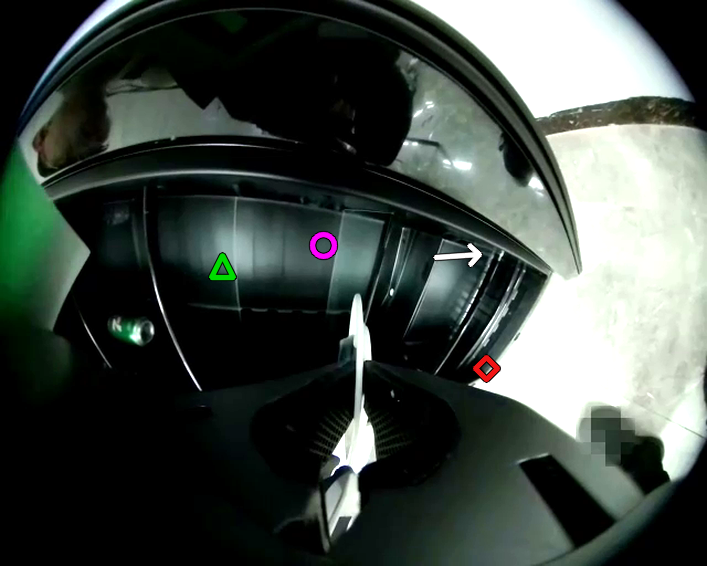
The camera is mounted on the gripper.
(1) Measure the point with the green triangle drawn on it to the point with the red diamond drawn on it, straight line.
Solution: 71.1 cm
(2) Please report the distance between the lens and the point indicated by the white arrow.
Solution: 37.7 cm
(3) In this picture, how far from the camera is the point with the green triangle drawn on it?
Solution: 31.1 cm
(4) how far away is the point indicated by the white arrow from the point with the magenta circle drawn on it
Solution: 39.7 cm
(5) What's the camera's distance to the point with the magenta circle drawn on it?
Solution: 37.7 cm
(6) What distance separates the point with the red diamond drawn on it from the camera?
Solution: 36.3 cm
